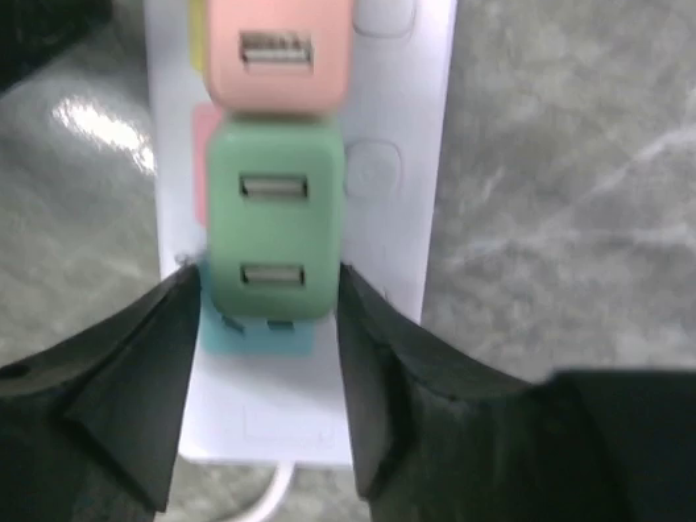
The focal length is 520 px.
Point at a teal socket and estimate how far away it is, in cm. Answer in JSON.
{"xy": [276, 172], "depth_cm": 9.4}
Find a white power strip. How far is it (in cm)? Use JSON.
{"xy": [266, 394], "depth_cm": 16.4}
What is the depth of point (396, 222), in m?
0.144
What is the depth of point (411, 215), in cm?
14.3
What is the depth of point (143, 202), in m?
0.177
